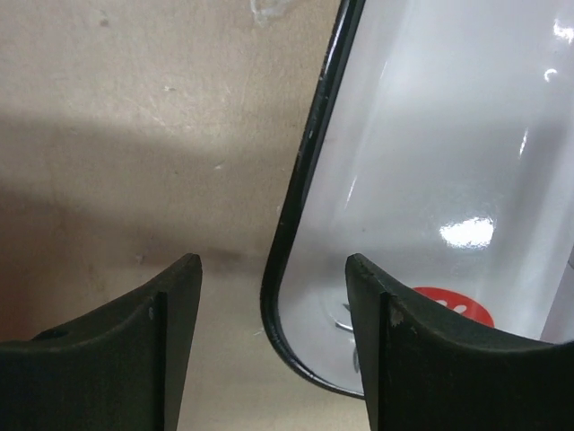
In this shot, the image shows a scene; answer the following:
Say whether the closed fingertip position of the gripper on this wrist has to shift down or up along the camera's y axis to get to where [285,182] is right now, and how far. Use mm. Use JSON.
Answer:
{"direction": "up", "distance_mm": 30}

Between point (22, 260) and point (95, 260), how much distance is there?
0.111 feet

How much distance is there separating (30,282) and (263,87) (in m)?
0.136

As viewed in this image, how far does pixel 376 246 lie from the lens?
157 millimetres

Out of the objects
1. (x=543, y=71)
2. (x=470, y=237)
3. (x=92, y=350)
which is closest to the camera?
(x=92, y=350)

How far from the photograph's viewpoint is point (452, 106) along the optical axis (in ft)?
0.452

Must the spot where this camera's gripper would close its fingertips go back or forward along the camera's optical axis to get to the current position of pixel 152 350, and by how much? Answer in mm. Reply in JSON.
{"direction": "back", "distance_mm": 60}

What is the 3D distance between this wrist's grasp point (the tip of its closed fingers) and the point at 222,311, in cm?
4.1

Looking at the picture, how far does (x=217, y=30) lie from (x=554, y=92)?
0.117 m

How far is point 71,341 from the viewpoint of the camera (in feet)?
0.217

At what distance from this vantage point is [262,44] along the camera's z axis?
13.4cm

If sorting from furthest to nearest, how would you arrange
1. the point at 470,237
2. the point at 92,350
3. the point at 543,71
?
1. the point at 470,237
2. the point at 543,71
3. the point at 92,350

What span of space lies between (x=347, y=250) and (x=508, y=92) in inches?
3.17

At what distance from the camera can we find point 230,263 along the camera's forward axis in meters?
0.163

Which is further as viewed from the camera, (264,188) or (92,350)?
(264,188)

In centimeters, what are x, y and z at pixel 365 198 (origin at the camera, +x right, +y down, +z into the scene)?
(3.0, -0.6, 15.1)

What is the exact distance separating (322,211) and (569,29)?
10.1 cm

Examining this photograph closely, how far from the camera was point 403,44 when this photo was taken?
132 mm

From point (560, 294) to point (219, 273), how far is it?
0.127m

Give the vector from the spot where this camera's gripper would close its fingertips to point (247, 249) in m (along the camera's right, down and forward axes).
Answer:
(-0.011, -0.004, 0.011)

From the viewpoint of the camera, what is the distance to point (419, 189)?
149 mm

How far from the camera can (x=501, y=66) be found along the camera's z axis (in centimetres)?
13.2

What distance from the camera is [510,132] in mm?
138

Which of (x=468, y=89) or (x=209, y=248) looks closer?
(x=468, y=89)

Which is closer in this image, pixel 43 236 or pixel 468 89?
pixel 468 89

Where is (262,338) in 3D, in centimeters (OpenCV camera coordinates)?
(-1.1, 5.6, 17.5)

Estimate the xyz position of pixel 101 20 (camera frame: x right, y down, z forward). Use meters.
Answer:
(-0.065, -0.068, 0.133)
